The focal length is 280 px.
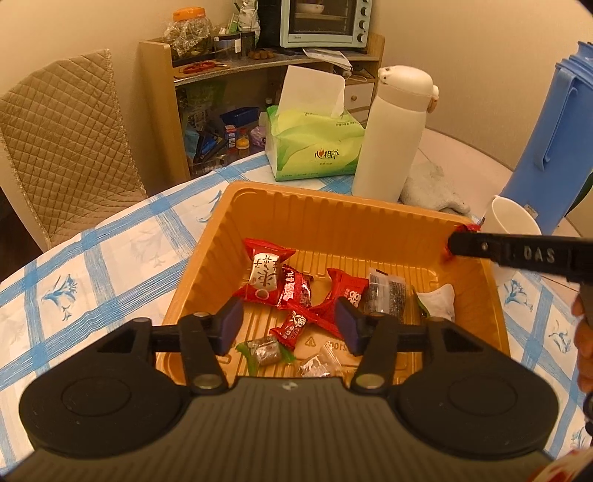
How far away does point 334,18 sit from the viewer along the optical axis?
83.6 cm

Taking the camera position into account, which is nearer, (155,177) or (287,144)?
(287,144)

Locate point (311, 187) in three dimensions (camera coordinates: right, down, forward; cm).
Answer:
(3.1, -6.6, 38.2)

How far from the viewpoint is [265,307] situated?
0.255 m

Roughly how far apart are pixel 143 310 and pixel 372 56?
122.8 centimetres

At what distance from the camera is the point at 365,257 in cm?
29.7

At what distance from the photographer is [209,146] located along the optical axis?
33.67 inches

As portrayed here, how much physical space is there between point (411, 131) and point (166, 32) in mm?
885

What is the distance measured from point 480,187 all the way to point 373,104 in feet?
1.033

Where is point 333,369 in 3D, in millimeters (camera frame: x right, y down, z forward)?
(37, 112, 209)

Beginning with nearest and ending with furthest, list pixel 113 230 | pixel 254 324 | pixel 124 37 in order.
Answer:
1. pixel 254 324
2. pixel 113 230
3. pixel 124 37

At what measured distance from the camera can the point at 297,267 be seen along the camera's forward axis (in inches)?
11.37

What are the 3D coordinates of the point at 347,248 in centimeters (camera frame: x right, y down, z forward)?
(6.2, 1.5, 29.3)

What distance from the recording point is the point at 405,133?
0.890ft

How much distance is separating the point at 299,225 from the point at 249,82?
1.063m

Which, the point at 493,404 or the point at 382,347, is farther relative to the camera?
the point at 382,347

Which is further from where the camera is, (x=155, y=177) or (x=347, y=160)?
(x=155, y=177)

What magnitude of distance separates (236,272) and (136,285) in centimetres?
11.3

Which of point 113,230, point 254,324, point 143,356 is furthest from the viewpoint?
point 113,230

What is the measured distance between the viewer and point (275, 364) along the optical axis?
21.3 cm

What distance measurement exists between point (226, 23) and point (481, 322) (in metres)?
1.216

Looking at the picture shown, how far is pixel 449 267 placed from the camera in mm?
268

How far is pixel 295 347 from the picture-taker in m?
0.228
